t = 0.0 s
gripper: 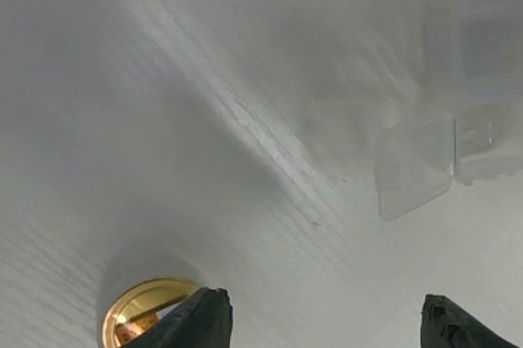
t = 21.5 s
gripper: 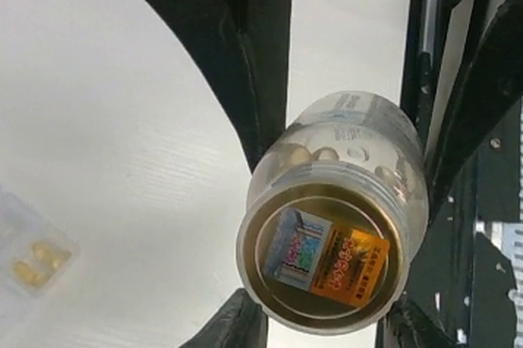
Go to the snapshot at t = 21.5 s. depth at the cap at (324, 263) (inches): 5
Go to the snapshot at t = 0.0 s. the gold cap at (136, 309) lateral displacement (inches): left 2
